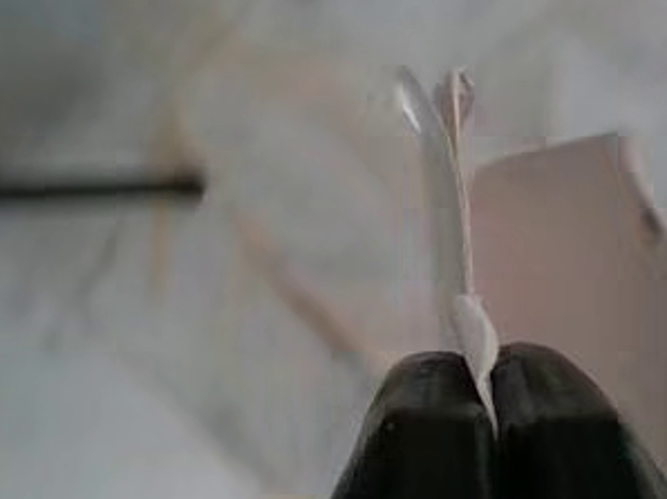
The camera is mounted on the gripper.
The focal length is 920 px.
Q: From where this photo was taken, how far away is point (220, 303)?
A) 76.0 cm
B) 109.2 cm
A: A
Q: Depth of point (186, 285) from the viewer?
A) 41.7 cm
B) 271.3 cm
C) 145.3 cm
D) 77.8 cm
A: D
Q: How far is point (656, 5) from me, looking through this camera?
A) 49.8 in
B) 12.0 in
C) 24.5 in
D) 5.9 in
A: C
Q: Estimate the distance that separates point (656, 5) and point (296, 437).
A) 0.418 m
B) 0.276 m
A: A
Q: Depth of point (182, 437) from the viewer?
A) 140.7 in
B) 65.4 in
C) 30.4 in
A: C
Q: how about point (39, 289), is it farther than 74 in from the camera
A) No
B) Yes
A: A
